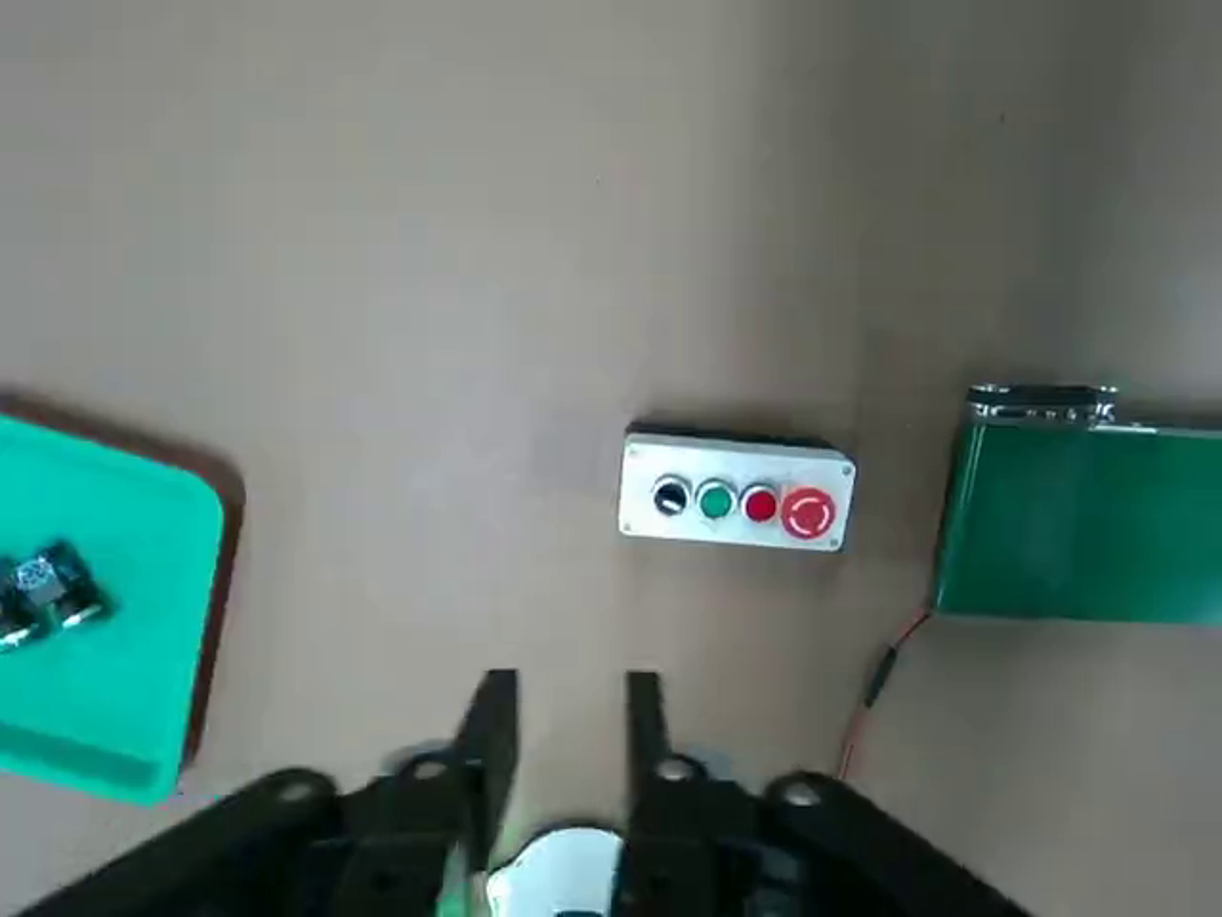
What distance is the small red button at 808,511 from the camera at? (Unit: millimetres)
About 534 mm

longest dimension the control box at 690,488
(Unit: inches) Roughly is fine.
About 7 in

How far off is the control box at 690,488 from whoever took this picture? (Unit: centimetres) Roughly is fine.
About 54 cm

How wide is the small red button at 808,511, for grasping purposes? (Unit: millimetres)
About 39 mm

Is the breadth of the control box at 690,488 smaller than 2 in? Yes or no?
No

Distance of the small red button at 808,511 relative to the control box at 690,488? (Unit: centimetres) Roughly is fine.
About 9 cm

